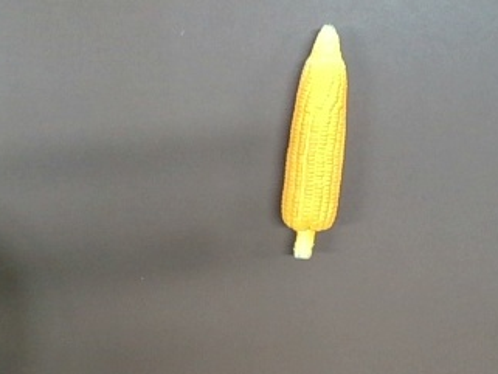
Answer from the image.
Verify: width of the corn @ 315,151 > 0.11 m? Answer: no
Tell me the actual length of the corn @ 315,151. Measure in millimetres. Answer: 210 mm
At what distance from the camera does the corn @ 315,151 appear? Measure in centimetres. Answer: 52.2 cm
